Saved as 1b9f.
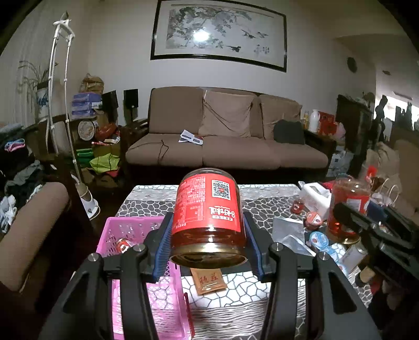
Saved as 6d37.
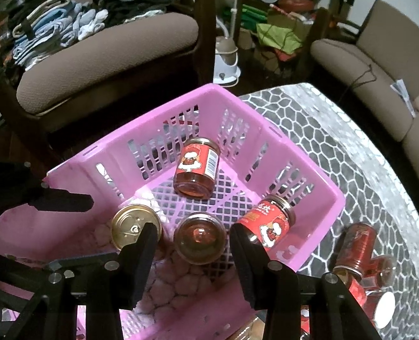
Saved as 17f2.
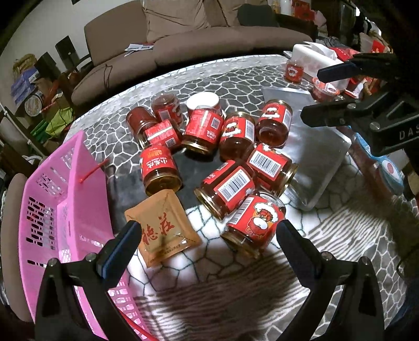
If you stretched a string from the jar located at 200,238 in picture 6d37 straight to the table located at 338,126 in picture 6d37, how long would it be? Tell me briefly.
I'd say 0.361 metres.
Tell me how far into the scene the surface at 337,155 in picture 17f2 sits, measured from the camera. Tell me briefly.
The camera is 0.194 metres from the surface at 337,155 in picture 17f2.
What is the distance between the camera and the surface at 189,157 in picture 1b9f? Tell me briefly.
1.147 metres, roughly.
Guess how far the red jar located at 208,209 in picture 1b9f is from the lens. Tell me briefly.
About 0.097 metres.
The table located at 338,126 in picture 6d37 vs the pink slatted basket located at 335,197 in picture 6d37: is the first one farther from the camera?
yep
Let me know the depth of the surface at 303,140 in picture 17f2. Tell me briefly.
0.217 metres.
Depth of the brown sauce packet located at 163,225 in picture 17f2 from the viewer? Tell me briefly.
Around 0.163 metres.
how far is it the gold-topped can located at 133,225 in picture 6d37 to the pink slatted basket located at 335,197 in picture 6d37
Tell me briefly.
About 0.188 metres apart.
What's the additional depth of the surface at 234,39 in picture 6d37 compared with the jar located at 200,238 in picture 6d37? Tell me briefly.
The gap is 0.884 metres.
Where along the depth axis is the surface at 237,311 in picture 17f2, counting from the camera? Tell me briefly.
Roughly 0.127 metres from the viewpoint.
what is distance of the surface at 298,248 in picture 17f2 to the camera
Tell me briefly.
It's 0.075 metres away.
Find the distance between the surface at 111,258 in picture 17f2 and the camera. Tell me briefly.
I'd say 0.066 metres.
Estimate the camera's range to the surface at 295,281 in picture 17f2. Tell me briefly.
The depth is 0.133 metres.
